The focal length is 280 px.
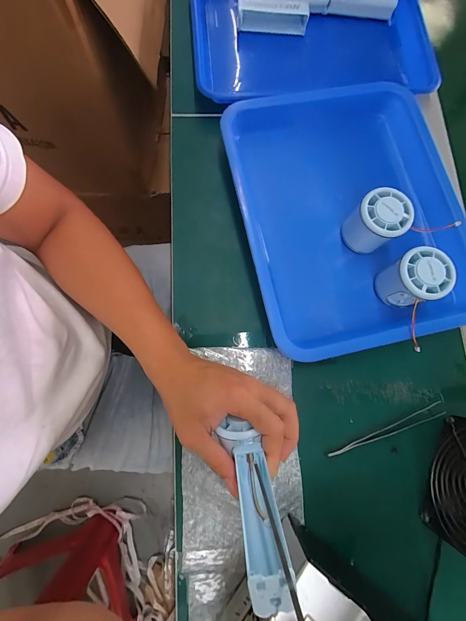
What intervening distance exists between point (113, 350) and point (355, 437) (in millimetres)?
347

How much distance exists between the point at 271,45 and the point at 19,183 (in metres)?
0.434

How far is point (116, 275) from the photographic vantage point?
30.1 cm

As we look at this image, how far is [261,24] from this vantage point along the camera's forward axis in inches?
16.27

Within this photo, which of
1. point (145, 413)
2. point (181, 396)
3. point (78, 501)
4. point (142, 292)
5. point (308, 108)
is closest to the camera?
point (181, 396)

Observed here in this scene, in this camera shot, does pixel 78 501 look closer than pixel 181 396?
No

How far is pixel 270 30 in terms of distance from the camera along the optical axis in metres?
0.421

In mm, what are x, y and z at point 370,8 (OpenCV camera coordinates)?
(206, -453, 421)

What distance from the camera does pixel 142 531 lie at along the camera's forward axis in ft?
2.971

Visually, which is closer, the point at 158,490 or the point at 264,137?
the point at 264,137

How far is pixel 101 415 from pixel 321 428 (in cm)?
32.3

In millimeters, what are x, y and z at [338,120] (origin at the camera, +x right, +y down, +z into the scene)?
(145, -261, 386)

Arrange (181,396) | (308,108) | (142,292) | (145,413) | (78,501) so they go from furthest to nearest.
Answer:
1. (78,501)
2. (145,413)
3. (308,108)
4. (142,292)
5. (181,396)

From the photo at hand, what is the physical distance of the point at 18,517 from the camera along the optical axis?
88.8 cm

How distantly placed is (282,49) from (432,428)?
57.6 cm

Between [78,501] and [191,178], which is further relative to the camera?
[78,501]

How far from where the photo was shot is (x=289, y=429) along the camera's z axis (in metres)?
0.258

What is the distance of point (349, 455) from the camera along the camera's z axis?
0.304m

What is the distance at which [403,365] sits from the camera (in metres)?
0.330

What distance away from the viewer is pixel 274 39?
43.1 centimetres

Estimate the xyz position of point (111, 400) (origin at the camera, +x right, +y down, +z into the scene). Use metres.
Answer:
(-0.191, 0.141, 0.442)

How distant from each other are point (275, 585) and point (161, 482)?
94.0cm

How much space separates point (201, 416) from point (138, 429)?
254 mm
